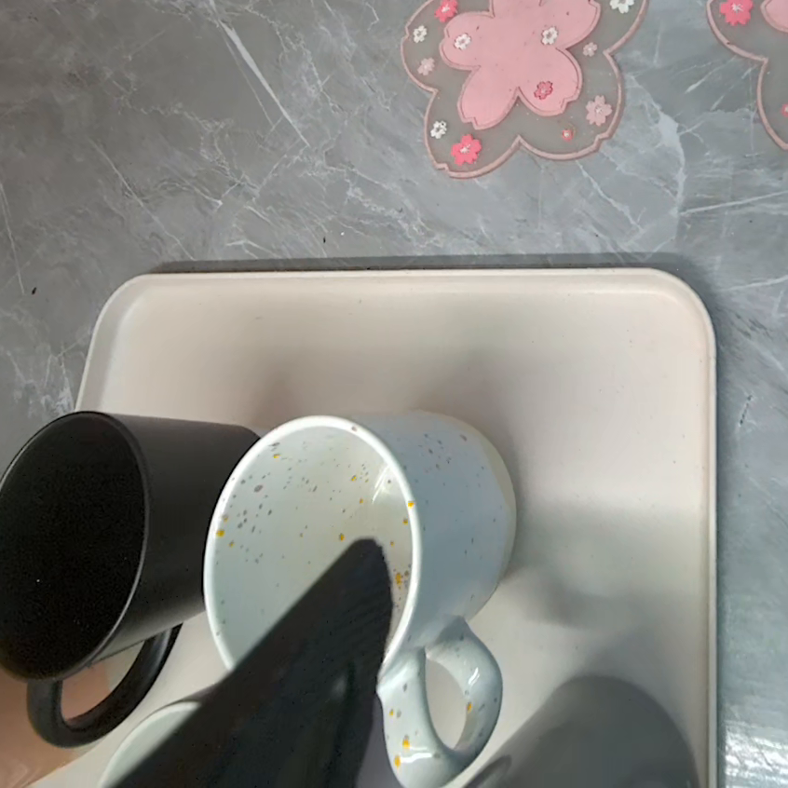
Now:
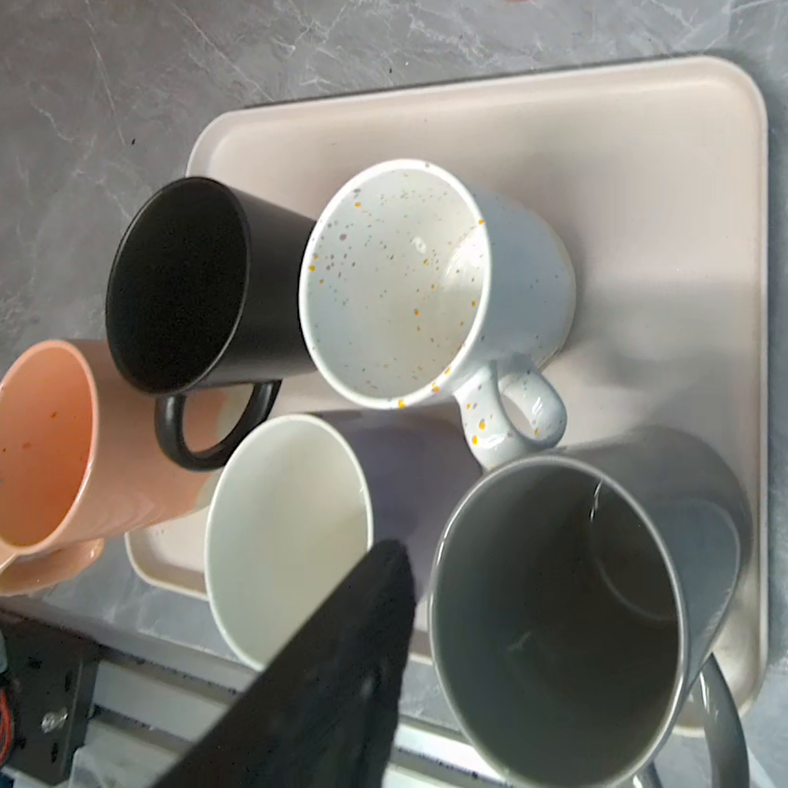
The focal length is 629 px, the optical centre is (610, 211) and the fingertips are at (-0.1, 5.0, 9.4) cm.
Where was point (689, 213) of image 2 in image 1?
[635, 433]
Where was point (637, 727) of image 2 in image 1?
out of view
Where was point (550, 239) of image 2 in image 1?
[489, 470]
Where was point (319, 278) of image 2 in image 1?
[229, 541]
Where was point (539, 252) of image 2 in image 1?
[475, 501]
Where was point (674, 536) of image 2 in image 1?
out of view
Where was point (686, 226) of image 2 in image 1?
[632, 447]
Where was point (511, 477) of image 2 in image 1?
out of view
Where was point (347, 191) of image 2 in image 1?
[265, 445]
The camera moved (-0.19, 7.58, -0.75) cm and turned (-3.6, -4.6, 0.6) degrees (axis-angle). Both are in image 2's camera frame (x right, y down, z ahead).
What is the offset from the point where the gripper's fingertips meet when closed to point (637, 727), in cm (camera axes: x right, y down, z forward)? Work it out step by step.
Match in image 1: out of view, so can't triangulate
Depth by eye ≈ 17.8 cm
Right of the camera ≈ 0.8 cm
Down from the camera ≈ 13.7 cm
From the fingertips = (right, down, depth) − fingertips = (0.8, 13.7, 17.8) − (-0.1, 5.0, 9.4) = (0.9, 8.7, 8.4) cm
If I closed now, would that point be between the fingertips? no
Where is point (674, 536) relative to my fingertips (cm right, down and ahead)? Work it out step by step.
Match in image 1: out of view, so can't triangulate
Depth by eye ≈ 17.5 cm
Right of the camera ≈ 1.8 cm
Down from the camera ≈ 8.5 cm
From the fingertips = (right, down, depth) − fingertips = (1.8, 8.5, 17.5) − (-0.1, 5.0, 9.4) = (1.9, 3.5, 8.1) cm
If I closed now, would that point be between the fingertips? no
